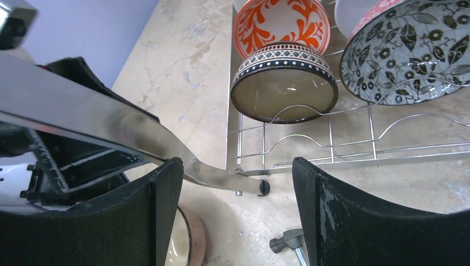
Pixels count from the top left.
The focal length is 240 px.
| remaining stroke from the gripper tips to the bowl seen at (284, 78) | 11 centimetres |
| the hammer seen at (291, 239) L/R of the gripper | right |
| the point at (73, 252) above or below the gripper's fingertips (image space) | below |
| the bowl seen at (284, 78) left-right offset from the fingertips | 4 centimetres to the right |
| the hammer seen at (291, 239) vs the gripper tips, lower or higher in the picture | lower |
